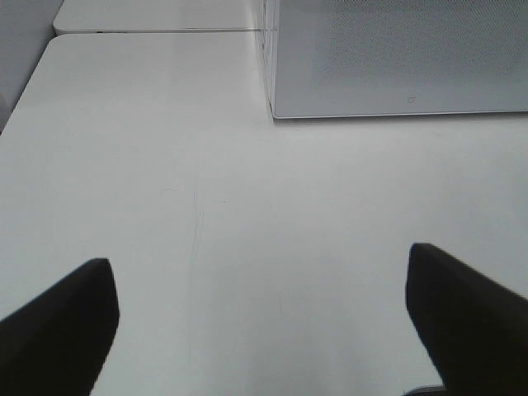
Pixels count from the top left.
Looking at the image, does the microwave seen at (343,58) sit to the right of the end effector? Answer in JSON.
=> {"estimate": true}
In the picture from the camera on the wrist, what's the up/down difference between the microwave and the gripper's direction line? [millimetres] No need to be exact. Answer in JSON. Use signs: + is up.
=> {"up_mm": 37}
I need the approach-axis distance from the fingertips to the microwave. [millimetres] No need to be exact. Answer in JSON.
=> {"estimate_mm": 377}
